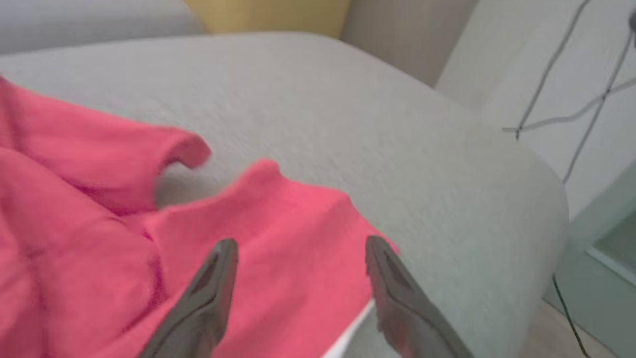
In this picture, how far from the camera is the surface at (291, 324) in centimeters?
About 15.1 centimeters from the camera.
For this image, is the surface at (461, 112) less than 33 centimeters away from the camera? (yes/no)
no
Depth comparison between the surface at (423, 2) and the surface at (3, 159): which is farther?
The farther one is the surface at (423, 2).
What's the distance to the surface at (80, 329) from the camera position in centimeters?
Its depth is about 11.9 centimeters.
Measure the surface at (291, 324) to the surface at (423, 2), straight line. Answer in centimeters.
It's about 77.3 centimeters.
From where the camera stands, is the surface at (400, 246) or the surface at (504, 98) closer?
I'd say the surface at (400, 246).
